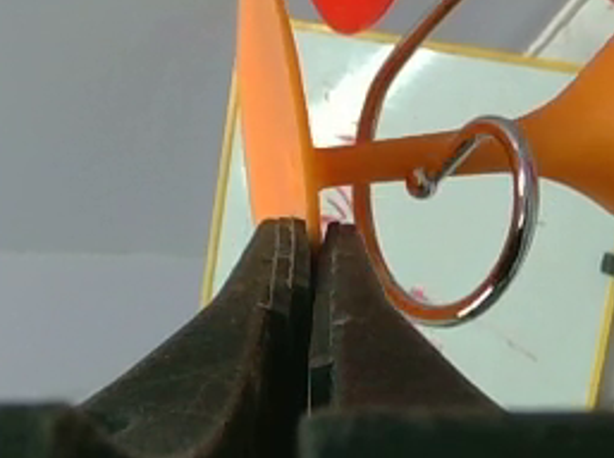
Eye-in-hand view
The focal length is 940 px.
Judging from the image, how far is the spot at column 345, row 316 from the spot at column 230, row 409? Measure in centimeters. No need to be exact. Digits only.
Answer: 3
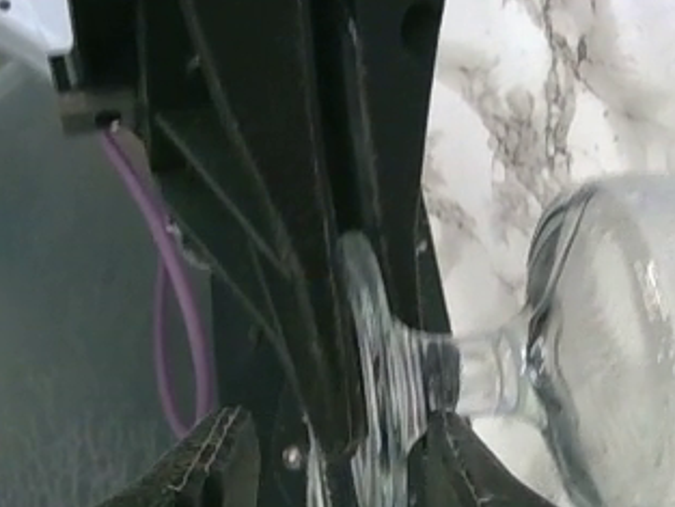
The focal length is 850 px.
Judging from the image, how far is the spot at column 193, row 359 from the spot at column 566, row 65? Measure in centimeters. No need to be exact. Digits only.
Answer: 27
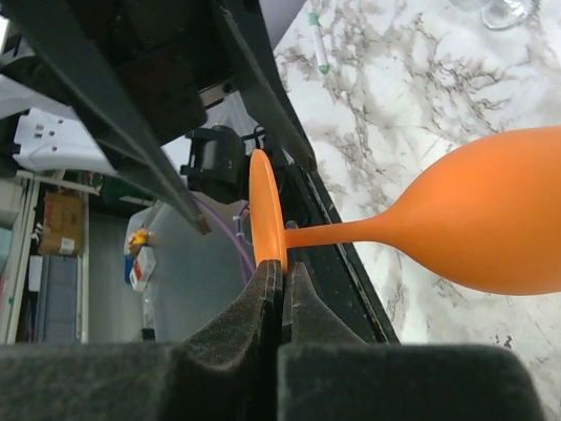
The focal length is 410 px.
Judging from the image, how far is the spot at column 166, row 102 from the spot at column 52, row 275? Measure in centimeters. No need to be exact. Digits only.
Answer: 231
